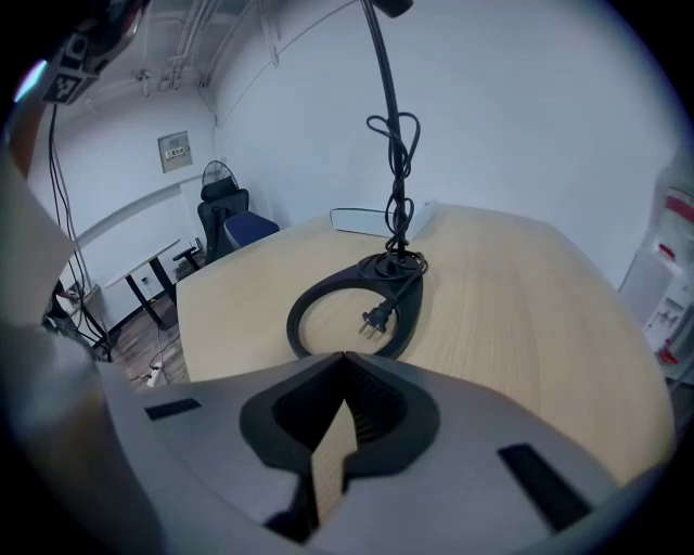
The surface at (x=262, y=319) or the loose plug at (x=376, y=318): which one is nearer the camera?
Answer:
The loose plug at (x=376, y=318)
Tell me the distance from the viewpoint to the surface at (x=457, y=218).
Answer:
49.3 centimeters
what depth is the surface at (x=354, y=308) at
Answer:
20.4 centimeters
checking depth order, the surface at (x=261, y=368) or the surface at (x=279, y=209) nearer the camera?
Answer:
The surface at (x=261, y=368)
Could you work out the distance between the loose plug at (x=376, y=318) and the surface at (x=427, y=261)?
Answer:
17.1 centimeters
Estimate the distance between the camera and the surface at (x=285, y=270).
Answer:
31.6 centimeters
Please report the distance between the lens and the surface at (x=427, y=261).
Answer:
28.0 centimeters
